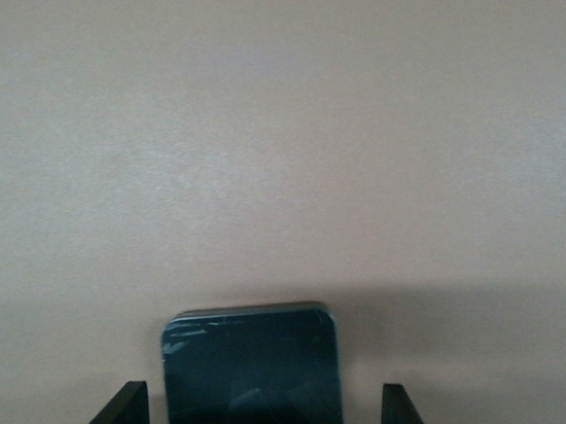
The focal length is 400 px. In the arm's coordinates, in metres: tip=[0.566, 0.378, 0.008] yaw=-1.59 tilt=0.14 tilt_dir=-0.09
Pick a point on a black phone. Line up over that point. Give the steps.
Black phone: pixel (254, 359)
Going straight down, the gripper lands at: (268, 392)
Offset right in the image ~ -0.005 m
Offset up in the image ~ 0.014 m
Image right, in the arm's axes = (cos(yaw), sin(yaw)) = (cos(-1.59), sin(-1.59)) = (-0.019, -1.000)
Image up, in the arm's axes = (-sin(yaw), cos(yaw)) = (1.000, -0.019)
Move = offset right * image right + offset up * image up = -0.005 * (-0.019, -1.000) + 0.014 * (1.000, -0.019) = (0.014, 0.005) m
Goal = tip + move = (0.566, 0.378) + (0.014, 0.005) = (0.580, 0.383) m
Length of the move = sqrt(0.014**2 + 0.005**2) = 0.015 m
Lined up to begin with (within 0.02 m)? 0.015 < 0.02, so yes
